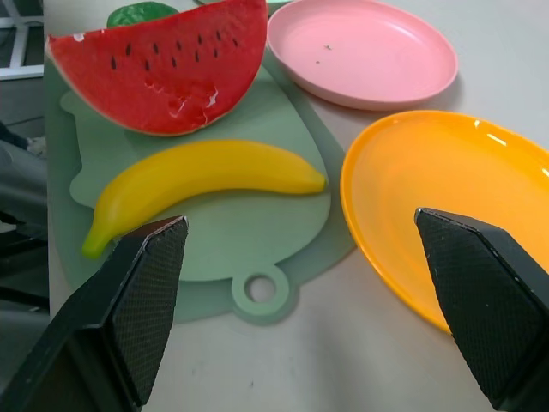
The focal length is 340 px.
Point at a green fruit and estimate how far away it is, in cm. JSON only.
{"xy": [135, 13], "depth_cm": 27.7}
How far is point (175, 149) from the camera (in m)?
0.217
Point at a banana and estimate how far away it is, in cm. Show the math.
Location: (182, 172)
Edges: (94, 214), (296, 154)
Size in pixels = √((296 − 94)² + (214 − 154)²) = 211 px
Physical size ≈ 13.2 cm
Depth = focal length × physical size ÷ size in pixels = 340 × 13.2 ÷ 211 = 21.3 cm
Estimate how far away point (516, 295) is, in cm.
6.2
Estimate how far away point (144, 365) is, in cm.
6.8
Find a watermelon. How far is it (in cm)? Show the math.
Location: (166, 76)
Edges: (78, 93), (262, 54)
Size in pixels = √((262 − 78)² + (93 − 54)²) = 188 px
Physical size ≈ 14.1 cm
Depth = focal length × physical size ÷ size in pixels = 340 × 14.1 ÷ 188 = 25.5 cm
